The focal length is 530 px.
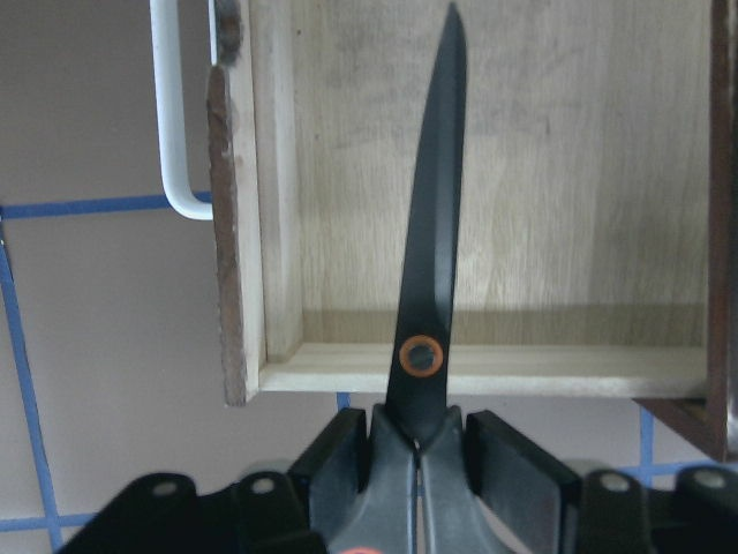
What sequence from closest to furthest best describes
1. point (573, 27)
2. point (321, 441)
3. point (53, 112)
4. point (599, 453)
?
point (321, 441)
point (573, 27)
point (53, 112)
point (599, 453)

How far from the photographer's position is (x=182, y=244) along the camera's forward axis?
38.8 centimetres

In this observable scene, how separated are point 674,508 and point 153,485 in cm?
9.6

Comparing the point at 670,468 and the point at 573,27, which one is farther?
the point at 670,468

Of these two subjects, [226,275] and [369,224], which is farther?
[369,224]

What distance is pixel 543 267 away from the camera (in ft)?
0.88

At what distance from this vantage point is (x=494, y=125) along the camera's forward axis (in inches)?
10.23

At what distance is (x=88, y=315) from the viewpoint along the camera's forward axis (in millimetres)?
391

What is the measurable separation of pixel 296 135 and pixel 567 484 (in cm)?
21.6

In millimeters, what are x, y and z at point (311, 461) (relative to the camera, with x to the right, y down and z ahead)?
(-13, 38, 110)

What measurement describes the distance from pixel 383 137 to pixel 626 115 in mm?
118

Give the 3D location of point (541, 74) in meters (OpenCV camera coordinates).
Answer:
(0.080, -0.096, 0.256)

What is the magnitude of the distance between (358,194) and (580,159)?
0.11 metres

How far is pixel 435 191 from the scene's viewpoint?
0.413 ft

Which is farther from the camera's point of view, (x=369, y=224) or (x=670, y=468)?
(x=670, y=468)

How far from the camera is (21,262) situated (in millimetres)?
386

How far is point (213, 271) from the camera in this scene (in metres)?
0.39

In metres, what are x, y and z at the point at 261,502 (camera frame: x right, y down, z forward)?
(-0.019, 0.039, 0.092)

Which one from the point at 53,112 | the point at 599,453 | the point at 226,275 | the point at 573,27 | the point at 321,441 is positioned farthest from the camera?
the point at 599,453

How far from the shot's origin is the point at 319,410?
402 mm

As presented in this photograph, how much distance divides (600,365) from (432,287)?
16.2 centimetres

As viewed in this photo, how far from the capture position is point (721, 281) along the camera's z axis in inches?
8.00

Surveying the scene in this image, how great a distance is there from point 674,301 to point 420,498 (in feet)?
0.64
